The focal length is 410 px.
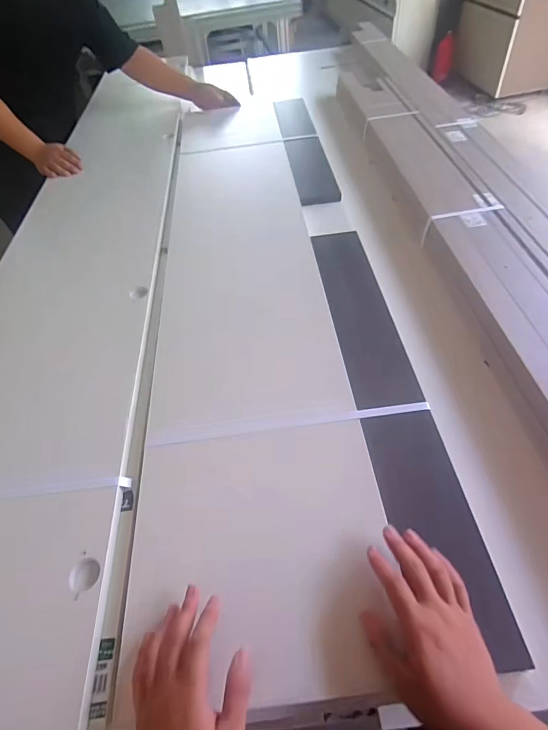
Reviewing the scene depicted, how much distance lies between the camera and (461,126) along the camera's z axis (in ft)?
3.625

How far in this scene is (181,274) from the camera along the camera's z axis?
0.802 m

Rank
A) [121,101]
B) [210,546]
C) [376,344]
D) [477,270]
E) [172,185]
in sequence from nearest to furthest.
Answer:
[210,546] < [376,344] < [477,270] < [172,185] < [121,101]

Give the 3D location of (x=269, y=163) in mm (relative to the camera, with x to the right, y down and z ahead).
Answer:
(-13, -532, 1069)

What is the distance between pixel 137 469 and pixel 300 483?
23.0 cm

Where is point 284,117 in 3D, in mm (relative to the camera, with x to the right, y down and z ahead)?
(32, -757, 1237)

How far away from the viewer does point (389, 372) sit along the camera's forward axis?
0.605 meters

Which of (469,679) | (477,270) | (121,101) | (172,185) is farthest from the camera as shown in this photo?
(121,101)

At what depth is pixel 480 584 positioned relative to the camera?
42.5 cm

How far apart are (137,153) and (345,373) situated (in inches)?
39.12

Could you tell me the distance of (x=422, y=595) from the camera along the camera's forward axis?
0.377 meters

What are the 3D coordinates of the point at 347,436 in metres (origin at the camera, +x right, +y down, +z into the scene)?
(0.099, 0.096, 0.545)

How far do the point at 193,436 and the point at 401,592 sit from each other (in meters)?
0.315

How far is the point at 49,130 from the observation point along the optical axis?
1359mm

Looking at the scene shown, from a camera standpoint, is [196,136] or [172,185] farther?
[196,136]

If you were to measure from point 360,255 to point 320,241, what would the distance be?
9.8 centimetres

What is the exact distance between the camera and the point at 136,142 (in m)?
1.230

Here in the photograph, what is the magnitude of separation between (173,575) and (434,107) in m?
1.503

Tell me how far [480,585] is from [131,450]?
1.519ft

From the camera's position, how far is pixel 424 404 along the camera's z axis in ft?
1.850

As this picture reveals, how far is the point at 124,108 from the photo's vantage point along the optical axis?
136.8 cm

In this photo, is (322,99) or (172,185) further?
(322,99)

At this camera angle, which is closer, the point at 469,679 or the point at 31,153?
the point at 469,679
